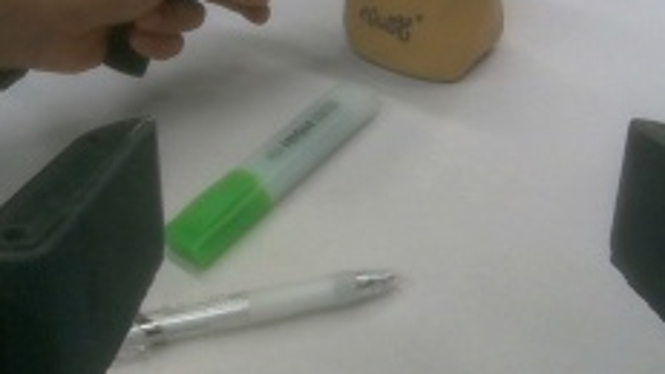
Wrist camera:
The highlighter seen at column 240, row 199 has a width of twenty-three millimetres.
Along the camera's viewing axis, the highlighter seen at column 240, row 199 is two hundred fifty-two millimetres out.
From the lens, the pen seen at column 243, row 309 is about two hundred sixteen millimetres away.
